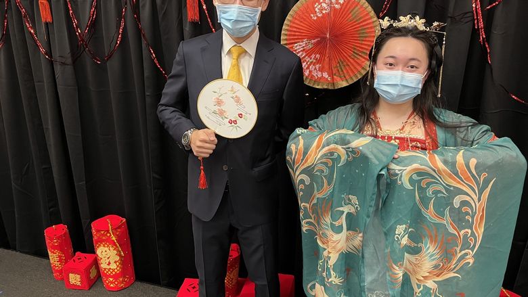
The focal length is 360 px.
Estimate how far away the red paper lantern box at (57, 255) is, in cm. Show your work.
Opposite edges: (50, 226), (62, 280)
Actual size: about 33.1 cm
Size in the image = sqrt((62 - 50)^2 + (280 - 226)^2) = 55 px
Distance = focal length * actual size / size in the image = 360 * 33.1 / 55 = 216.7 cm
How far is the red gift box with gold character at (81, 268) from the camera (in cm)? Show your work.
Opposite edges: (79, 252), (79, 289)
Actual size: about 22.1 cm
Size in the image = 289 - 252 = 37 px
Distance = focal length * actual size / size in the image = 360 * 22.1 / 37 = 215.0 cm
